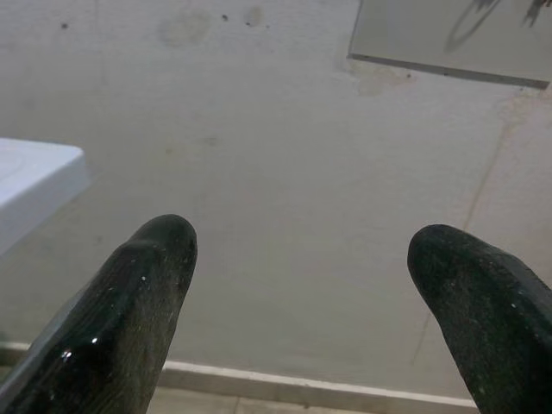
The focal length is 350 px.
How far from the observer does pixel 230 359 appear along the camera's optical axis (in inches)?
33.27

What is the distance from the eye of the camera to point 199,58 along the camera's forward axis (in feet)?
1.71

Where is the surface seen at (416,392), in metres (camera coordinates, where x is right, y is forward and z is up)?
(0.335, 0.874, -0.459)

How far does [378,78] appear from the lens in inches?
20.63

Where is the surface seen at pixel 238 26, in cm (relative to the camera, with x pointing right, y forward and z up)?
(-6.0, 49.9, 25.9)

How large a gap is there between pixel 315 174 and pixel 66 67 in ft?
1.39

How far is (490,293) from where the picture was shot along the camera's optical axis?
0.07m

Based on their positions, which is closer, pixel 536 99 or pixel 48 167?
pixel 48 167

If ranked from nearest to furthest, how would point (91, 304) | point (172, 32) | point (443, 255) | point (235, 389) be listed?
point (91, 304), point (443, 255), point (172, 32), point (235, 389)

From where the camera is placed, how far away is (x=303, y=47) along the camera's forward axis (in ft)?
1.67

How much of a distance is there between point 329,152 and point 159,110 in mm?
281

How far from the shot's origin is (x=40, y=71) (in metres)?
0.54

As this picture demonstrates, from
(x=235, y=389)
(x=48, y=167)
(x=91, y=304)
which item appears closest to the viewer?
(x=91, y=304)

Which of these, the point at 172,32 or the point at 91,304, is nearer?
the point at 91,304

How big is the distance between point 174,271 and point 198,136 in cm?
52.5

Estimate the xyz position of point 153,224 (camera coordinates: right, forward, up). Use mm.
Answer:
(-33, 92, -4)

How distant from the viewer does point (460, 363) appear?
0.263 feet

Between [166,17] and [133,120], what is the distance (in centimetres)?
16.6

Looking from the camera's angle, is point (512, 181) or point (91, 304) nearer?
point (91, 304)

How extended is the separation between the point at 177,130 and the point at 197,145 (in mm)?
39

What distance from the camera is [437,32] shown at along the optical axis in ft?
1.60

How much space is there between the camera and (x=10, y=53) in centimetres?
53.2

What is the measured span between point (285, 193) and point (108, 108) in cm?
32.3
